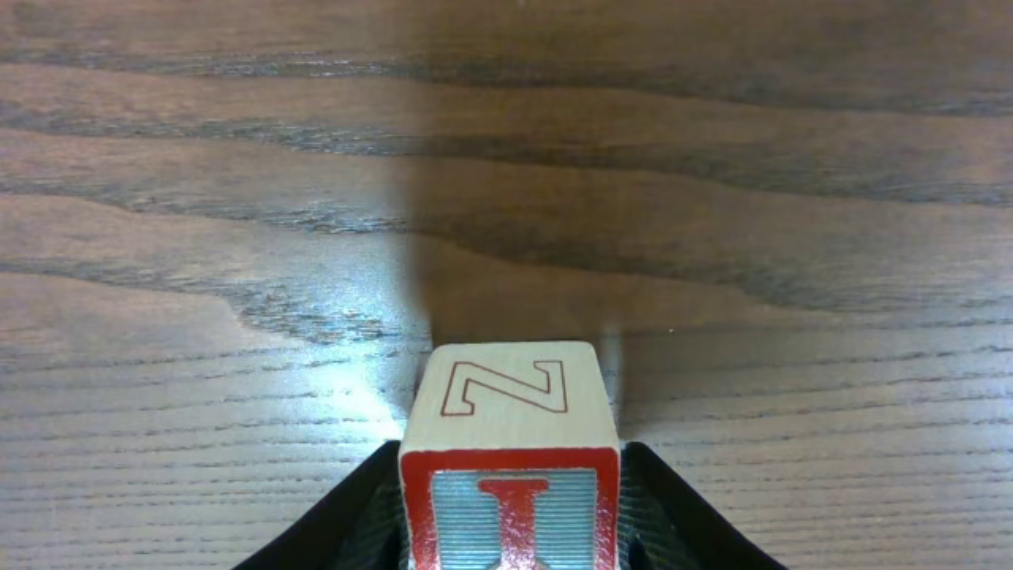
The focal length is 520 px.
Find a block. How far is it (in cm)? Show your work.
Location: (508, 459)
Edge pixels: (399, 456), (618, 456)
Span in the image = 618 - 399 = 219 px
Real span: about 3.0 cm
Distance from the camera = focal length * real span / span in the image = 520 * 3.0 / 219 = 7.1 cm
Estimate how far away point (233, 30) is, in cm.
7.8
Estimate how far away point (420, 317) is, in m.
0.094
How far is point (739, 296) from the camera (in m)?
0.092
